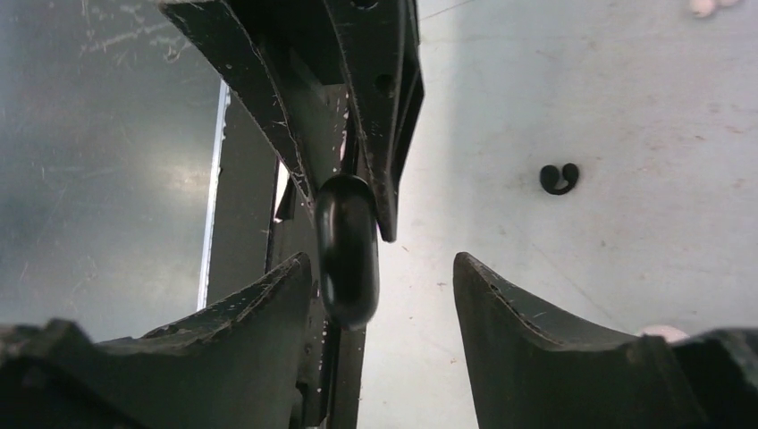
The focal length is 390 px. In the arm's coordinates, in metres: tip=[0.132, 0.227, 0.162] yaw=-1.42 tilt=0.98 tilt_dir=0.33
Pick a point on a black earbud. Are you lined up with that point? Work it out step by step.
Black earbud: at (548, 173)
Spot straight below the gripper: (434, 251)
Gap right in the picture ≈ 0.083 m
Gap up in the picture ≈ 0.055 m
Picture right, in the arm's axes = (cos(yaw), sin(yaw)) = (cos(-1.42), sin(-1.42)) = (0.150, -0.989)
Picture up, in the arm's axes = (-sin(yaw), cos(yaw)) = (0.989, 0.150)
Move = gap right × picture right + gap up × picture up = 0.083 × (0.150, -0.989) + 0.055 × (0.989, 0.150) = (0.067, -0.074) m
New position = tip + move = (0.132, 0.227) + (0.067, -0.074) = (0.199, 0.153) m
Distance to move = √(0.067² + (-0.074)²) = 0.100 m
Lined up (within 0.02 m)? 0.100 ≥ 0.02, so no
